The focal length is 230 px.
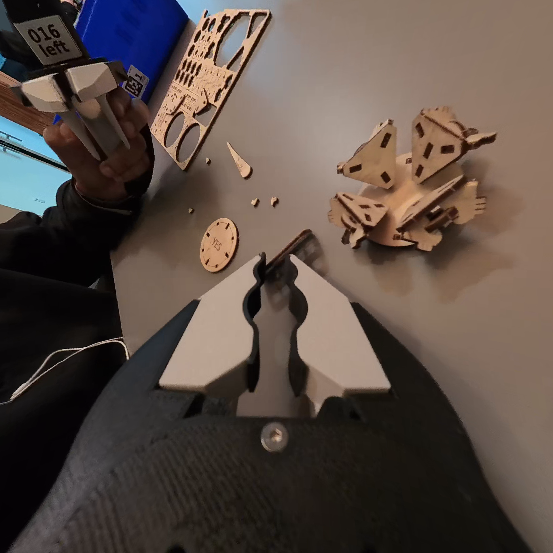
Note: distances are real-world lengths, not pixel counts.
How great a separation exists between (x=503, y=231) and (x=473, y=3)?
131 millimetres

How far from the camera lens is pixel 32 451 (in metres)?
0.20

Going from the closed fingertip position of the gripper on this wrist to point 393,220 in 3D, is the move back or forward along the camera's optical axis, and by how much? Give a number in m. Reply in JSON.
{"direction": "back", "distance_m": 0.027}

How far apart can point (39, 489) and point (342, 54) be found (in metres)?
0.43

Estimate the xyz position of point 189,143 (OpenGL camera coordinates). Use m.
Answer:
(-0.113, 0.172, -0.301)

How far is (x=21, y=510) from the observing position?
0.19 metres

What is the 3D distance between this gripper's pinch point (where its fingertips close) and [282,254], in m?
0.01

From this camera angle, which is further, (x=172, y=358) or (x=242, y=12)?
(x=242, y=12)

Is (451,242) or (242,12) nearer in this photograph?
(451,242)

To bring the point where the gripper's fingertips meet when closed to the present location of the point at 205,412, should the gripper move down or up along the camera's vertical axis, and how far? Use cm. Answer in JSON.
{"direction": "down", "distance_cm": 4.8}

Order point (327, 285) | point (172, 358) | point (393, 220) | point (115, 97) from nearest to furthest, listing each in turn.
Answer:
point (172, 358), point (327, 285), point (393, 220), point (115, 97)

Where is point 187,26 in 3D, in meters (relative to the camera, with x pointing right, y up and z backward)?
(-0.144, 0.405, -0.375)

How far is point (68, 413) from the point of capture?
0.782ft

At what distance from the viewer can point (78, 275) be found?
15.82 inches

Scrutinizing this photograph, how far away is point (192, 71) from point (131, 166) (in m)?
0.19

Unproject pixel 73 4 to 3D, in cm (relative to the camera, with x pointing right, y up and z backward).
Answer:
(-98.9, 132.6, -113.2)

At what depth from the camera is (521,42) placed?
0.362 feet

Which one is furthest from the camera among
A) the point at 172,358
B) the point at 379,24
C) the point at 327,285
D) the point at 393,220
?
the point at 379,24

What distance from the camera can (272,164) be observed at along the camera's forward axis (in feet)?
0.66

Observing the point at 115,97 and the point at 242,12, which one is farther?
the point at 242,12

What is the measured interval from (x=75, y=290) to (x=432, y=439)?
1.460ft

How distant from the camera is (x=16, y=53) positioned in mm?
1011

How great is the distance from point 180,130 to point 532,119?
0.36 meters

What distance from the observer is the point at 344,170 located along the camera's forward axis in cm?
12.0

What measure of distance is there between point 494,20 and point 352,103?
0.241 ft

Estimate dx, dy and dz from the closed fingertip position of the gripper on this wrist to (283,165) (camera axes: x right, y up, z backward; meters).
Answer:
(0.006, 0.078, -0.040)

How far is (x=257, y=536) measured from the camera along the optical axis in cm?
3.8
